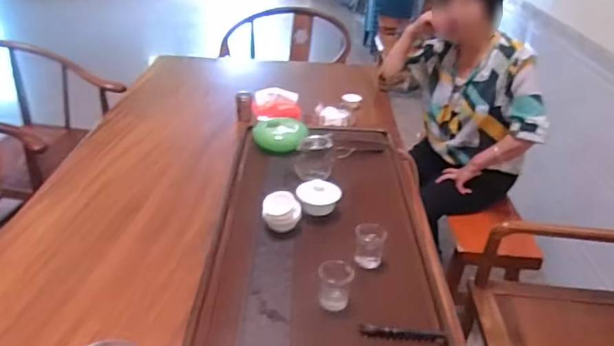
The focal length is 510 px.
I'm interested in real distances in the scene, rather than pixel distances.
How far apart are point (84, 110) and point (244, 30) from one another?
0.86 meters

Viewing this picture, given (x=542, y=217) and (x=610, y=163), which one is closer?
(x=610, y=163)

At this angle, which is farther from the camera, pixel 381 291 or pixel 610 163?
pixel 610 163

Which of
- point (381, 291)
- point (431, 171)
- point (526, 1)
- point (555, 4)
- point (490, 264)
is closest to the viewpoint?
point (381, 291)

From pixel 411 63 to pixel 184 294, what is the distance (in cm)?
120.9

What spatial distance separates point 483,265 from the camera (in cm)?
141.0

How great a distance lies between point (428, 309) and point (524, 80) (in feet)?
3.15

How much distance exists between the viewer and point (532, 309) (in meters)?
1.35

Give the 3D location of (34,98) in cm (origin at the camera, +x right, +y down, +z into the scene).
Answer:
(-105.8, -28.7, 200.0)

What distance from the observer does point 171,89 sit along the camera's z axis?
1681 mm

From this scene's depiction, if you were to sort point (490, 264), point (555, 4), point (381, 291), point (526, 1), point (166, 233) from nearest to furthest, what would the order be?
point (381, 291)
point (166, 233)
point (490, 264)
point (555, 4)
point (526, 1)

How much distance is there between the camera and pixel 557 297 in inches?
55.65

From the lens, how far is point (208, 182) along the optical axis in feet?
4.04

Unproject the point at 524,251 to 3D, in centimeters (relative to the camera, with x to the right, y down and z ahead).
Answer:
(68.6, 24.7, 162.6)

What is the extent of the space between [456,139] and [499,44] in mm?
327

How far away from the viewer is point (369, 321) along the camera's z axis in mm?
833

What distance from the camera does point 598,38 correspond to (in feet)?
5.86

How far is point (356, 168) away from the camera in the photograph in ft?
4.13

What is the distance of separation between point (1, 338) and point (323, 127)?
925 millimetres

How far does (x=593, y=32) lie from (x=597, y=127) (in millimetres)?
352

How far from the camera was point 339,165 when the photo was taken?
1271mm

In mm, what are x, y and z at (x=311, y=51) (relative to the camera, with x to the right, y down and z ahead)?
(22, -594, 2515)

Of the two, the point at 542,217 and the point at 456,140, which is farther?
the point at 542,217
